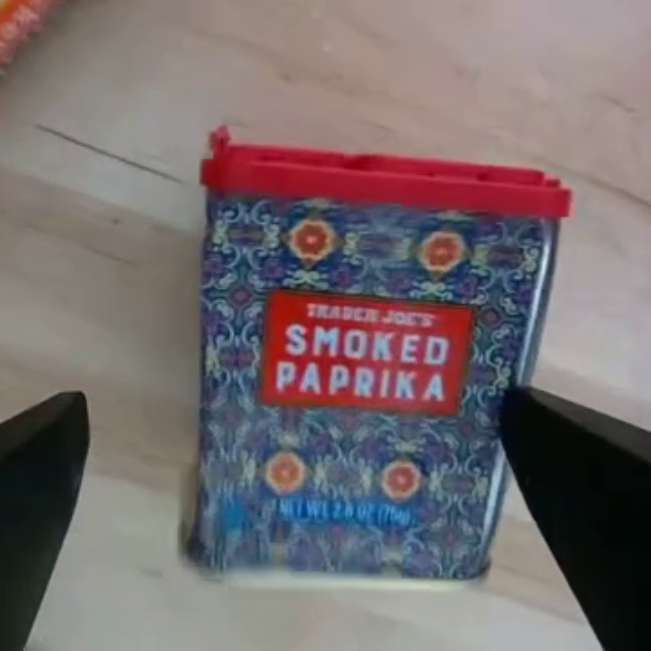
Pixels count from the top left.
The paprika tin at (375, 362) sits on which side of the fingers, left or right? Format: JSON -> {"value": "right"}
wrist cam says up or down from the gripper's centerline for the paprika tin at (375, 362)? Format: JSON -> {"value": "up"}
